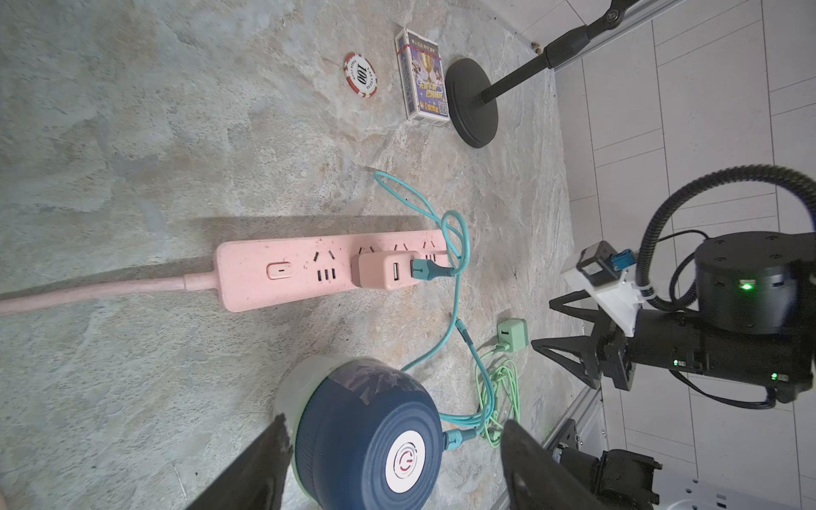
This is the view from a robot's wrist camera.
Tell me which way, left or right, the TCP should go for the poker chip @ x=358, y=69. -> left
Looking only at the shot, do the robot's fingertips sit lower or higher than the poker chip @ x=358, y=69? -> lower
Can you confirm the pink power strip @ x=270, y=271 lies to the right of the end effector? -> no
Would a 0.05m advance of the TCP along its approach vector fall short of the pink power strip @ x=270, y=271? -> yes
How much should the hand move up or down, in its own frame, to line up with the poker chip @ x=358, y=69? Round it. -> up 12cm
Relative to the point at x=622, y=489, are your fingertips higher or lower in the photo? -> higher
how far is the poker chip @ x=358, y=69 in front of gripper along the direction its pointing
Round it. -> about 28cm
